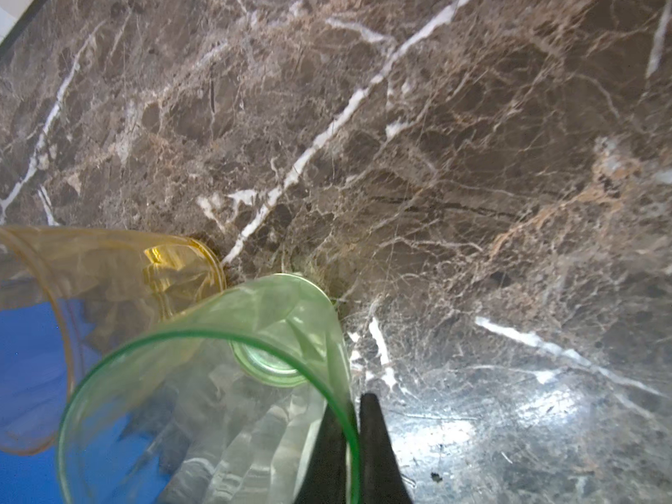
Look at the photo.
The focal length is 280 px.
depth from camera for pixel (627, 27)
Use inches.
Roughly 4.3in.
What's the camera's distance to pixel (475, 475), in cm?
The camera is 15.4cm from pixel (475, 475).
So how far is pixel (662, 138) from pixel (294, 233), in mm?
About 177mm.
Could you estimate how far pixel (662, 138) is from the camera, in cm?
I'd estimate 11.0cm.
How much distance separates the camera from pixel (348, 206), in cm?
15.8cm from the camera.
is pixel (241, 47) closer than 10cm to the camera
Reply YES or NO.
NO
